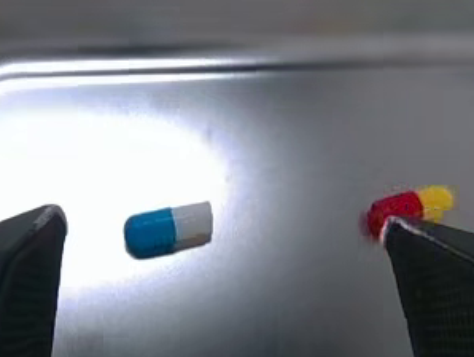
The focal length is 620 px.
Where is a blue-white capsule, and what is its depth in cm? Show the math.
Location: (164, 231)
Edges: (126, 239), (212, 221)
Size in pixels = sqrt((212 - 126)^2 + (239 - 221)^2) = 88 px
True size ≈ 2.0 cm
Depth = focal length * true size / size in pixels = 620 * 2.0 / 88 = 14.1 cm
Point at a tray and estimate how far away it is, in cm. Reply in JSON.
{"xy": [283, 72], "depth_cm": 15.9}
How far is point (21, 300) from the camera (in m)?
0.077
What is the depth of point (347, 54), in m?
0.160
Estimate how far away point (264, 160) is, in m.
0.150
